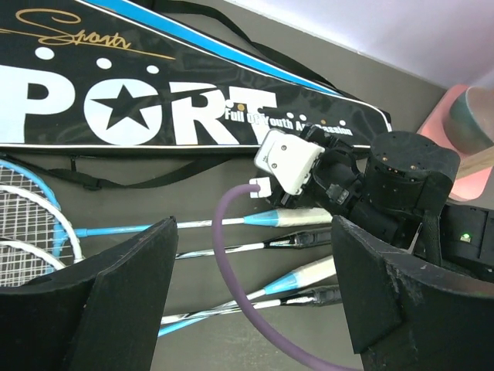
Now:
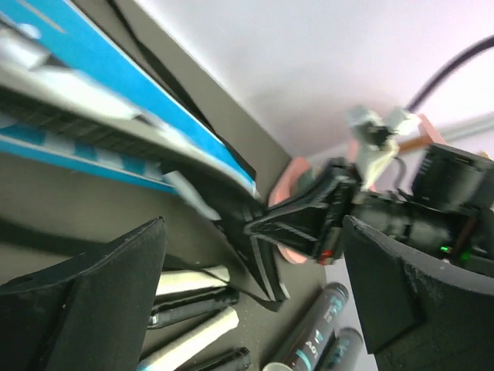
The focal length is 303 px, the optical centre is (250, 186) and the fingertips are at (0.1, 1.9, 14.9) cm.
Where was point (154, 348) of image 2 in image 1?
[299, 264]
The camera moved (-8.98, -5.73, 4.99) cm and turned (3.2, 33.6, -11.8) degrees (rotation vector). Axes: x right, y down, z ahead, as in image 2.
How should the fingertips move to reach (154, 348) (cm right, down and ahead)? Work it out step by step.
Match in image 1: (299, 264)
Lens distortion: small
Without the rotation = (299, 264) rotated by (-3.2, -33.6, 11.8) degrees = (91, 281)
Parallax in y = 281 - 348 = -67 px
Pixels from centre = 281 - 186 = 95 px
Depth = (focal length · move down - pixels from centre · move ahead) / parallax = (303 · (-5.73) - 95 · 4.99) / (-67) = (-1736.19 - 474.05) / (-67) = -2210.24 / (-67) = 33.0 cm
Right of the camera ≈ -10.6 cm
Down from the camera ≈ 17.9 cm
From the fingertips = (right, down, depth) - fingertips = (-10.6, 17.9, 33.0) - (0.1, 1.9, 14.9) = (-10.7, 16.0, 18.1) cm
If I closed now, would that point be between the fingertips? no
